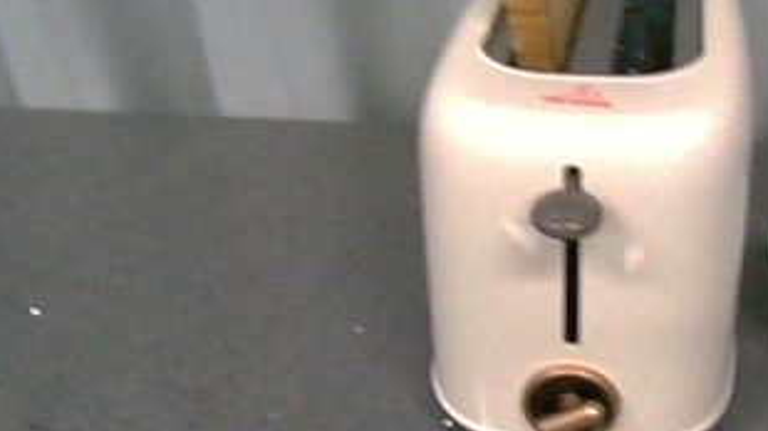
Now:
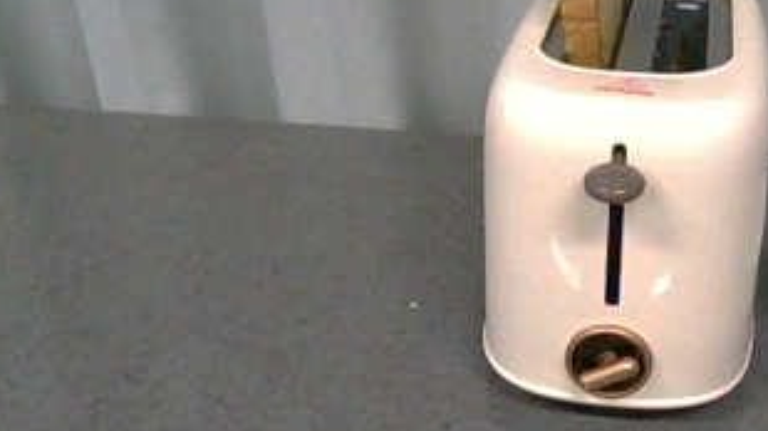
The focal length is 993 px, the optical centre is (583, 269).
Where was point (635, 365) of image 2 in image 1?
[600, 409]
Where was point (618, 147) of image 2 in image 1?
[570, 170]
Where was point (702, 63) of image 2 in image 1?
[668, 60]
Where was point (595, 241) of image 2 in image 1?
[550, 273]
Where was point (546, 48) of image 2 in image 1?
[490, 49]
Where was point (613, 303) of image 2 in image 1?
[572, 341]
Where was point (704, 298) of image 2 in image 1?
[677, 333]
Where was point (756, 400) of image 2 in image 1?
out of view
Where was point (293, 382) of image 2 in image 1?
[221, 427]
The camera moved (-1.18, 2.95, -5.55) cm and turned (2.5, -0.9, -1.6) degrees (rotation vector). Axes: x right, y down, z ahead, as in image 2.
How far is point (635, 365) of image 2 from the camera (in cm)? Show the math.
Same point in image 1: (600, 409)
Lens distortion: small
With the camera's turn undone = (600, 409) rotated by (-2.5, 0.9, 1.6) degrees = (611, 454)
Parallax in y = 454 − 365 = 89 px
Pixels from centre = 454 − 269 = 185 px
Depth = (focal length × move down − pixels from centre × move ahead) ÷ parallax = (993 × 2.95 − 185 × (-5.55)) ÷ 89 = (2929.35 − (-1026.75)) ÷ 89 = 3956.1 ÷ 89 = 44.5 cm
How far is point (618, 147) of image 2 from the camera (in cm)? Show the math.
Same point in image 1: (570, 170)
Lens distortion: small
With the camera's turn undone = (570, 170) rotated by (-2.5, 0.9, 1.6) degrees = (588, 213)
Parallax in y = 213 − 147 = 66 px
Pixels from centre = 213 − 269 = -56 px
Depth = (focal length × move down − pixels from centre × move ahead) ÷ parallax = (993 × 2.95 − (-56) × (-5.55)) ÷ 66 = (2929.35 − 310.8) ÷ 66 = 2618.55 ÷ 66 = 39.7 cm
